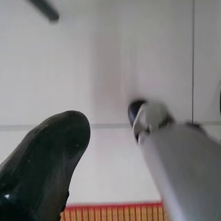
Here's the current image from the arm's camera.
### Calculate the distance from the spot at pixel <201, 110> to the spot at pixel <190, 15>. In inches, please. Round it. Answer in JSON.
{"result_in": 10}

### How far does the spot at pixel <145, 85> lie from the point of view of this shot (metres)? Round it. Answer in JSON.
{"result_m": 0.61}

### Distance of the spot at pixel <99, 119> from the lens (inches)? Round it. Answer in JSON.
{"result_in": 25}

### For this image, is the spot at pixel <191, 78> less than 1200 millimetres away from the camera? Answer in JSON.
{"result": true}

